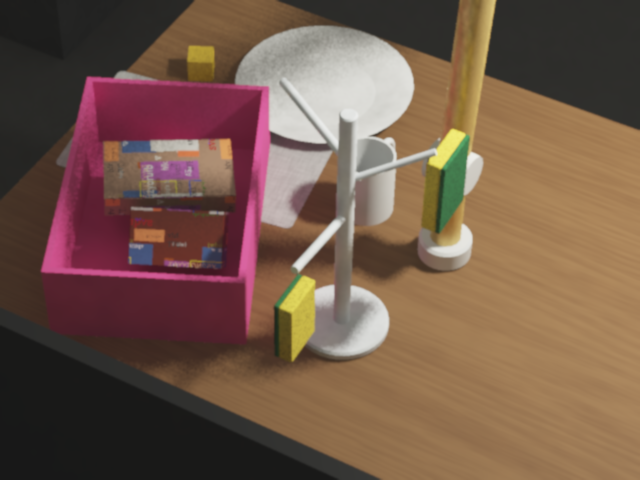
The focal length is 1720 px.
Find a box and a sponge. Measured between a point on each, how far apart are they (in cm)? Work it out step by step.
Box: at (178, 237), depth ≈ 229.9 cm
Sponge: at (445, 181), depth ≈ 209.9 cm
Offset in the image plane ≈ 34.8 cm
Depth offset = 229.9 - 209.9 = 20.0 cm
Distance = √(offset in the image plane² + depth offset²) = √(34.8² + 20.0²) = 40.1 cm
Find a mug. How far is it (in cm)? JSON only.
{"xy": [376, 187], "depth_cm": 237.6}
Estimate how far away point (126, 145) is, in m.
2.41
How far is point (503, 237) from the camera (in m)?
2.42
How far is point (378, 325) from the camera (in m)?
2.28
